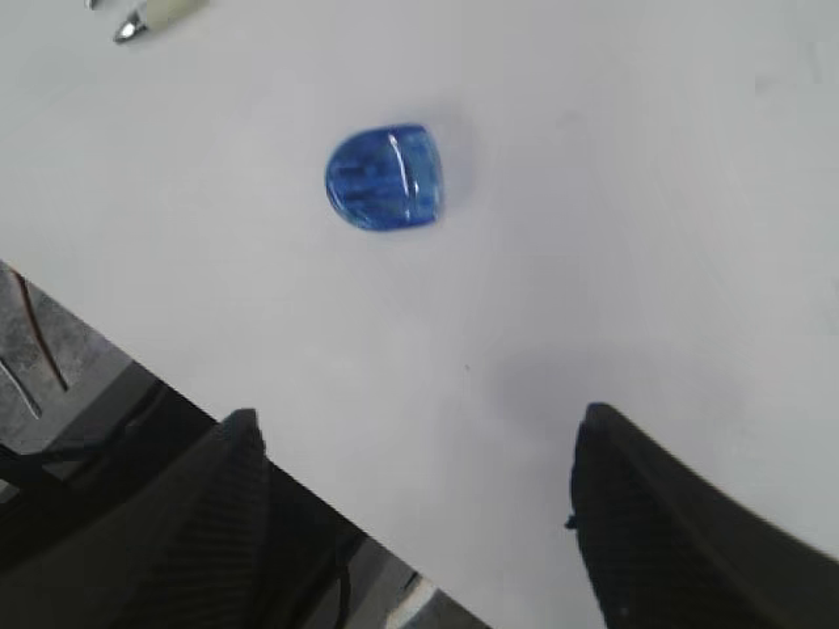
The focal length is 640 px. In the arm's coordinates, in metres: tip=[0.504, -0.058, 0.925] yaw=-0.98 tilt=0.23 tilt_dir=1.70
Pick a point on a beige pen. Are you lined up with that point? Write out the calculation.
Beige pen: at (135, 25)
Spot straight below the gripper: (481, 244)
Error right in the picture ≈ -0.135 m
Error up in the picture ≈ 0.079 m
Picture right, in the arm's axes = (cos(yaw), sin(yaw)) = (cos(-0.98), sin(-0.98)) = (0.557, -0.830)
Picture up, in the arm's axes = (-sin(yaw), cos(yaw)) = (0.830, 0.557)
Move = error right * picture right + error up * picture up = -0.135 * (0.557, -0.830) + 0.079 * (0.830, 0.557) = (-0.010, 0.156) m
Target = tip + move = (0.504, -0.058) + (-0.010, 0.156) = (0.494, 0.098) m
Length of the move = sqrt((-0.010)^2 + 0.156^2) = 0.156 m
Lined up (within 0.02 m)? 0.156 >= 0.02, so no
